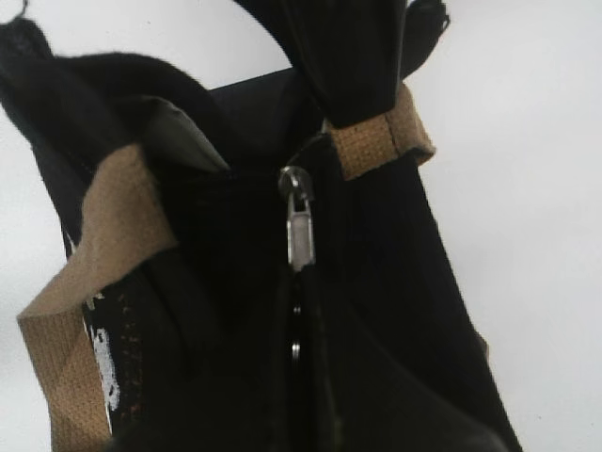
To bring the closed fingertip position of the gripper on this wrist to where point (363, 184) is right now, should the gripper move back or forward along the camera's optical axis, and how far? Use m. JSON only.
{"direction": "forward", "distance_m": 0.022}

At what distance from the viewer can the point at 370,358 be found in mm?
78

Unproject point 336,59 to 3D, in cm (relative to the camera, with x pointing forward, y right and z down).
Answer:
(12.6, 0.9, -4.0)

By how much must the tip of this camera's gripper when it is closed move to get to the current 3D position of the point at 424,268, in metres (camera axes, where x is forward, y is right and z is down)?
(0.015, 0.037, -0.008)

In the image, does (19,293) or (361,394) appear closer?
(361,394)

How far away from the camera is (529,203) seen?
332mm

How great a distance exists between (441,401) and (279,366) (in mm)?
25

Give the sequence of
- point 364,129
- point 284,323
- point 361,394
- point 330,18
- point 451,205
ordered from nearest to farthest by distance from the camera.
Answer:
1. point 361,394
2. point 284,323
3. point 330,18
4. point 364,129
5. point 451,205

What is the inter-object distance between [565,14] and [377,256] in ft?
1.03

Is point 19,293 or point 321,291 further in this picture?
point 19,293

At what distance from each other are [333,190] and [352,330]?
0.06 m

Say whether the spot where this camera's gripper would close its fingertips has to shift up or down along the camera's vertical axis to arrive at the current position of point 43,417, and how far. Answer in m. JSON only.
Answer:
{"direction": "down", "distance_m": 0.091}

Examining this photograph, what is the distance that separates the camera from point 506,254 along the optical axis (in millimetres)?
326

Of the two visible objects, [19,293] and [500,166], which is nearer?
[19,293]

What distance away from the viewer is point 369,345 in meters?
0.08

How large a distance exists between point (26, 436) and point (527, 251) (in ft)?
1.10

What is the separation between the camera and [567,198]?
1.111 feet

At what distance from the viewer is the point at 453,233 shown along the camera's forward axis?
1.047ft

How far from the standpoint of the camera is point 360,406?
2.52 inches

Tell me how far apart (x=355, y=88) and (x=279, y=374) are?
87mm

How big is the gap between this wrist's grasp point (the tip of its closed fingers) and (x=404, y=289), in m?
0.04

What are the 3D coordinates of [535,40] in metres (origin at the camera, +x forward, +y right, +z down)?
(0.341, 0.170, -0.123)

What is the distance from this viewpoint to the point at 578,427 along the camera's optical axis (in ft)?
1.08

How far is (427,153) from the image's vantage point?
0.15 m

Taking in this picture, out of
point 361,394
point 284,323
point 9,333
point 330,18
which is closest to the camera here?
point 361,394

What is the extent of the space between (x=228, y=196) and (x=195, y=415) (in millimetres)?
84

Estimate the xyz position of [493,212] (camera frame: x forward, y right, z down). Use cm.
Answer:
(32.6, 13.4, 0.2)
